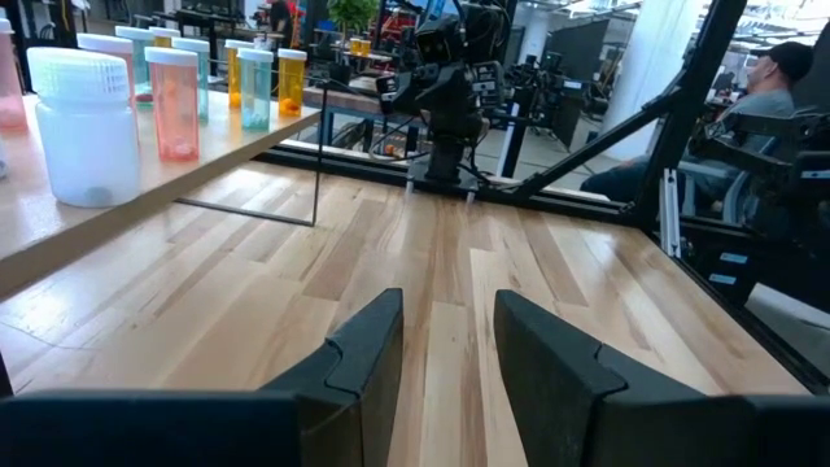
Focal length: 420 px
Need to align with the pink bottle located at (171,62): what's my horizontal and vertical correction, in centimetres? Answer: 14.6 centimeters to the left / 6.7 centimeters up
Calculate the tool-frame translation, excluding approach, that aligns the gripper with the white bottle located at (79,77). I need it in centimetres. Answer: 14.3 centimeters to the left / 5.9 centimeters up
